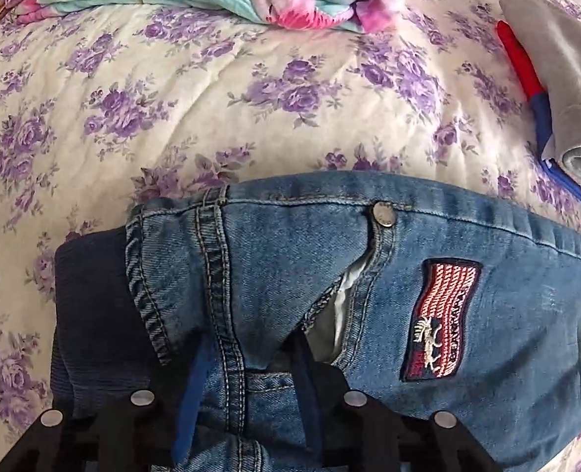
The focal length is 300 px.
How far away does the point at (264, 357) sit from the point where this was shot, in cm?
Answer: 9.9
What is the direct line distance between the point at (474, 107) and the point at (468, 180), in cm?
Answer: 6.6
Guess how far the point at (474, 107) is from the lens. [cm]
Answer: 17.7
closest to cam between the point at (443, 290) and the point at (353, 151)?
Answer: point at (443, 290)
